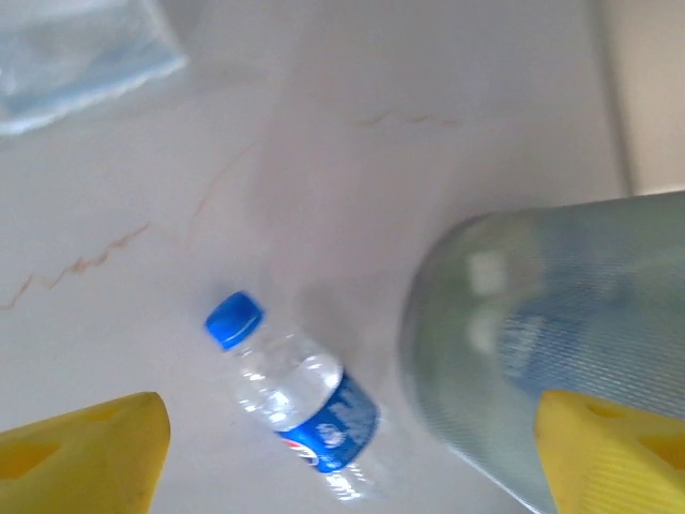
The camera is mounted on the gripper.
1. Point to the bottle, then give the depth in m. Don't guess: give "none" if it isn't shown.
x=299, y=402, 0.23 meters
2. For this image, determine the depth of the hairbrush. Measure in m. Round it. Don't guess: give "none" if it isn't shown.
none
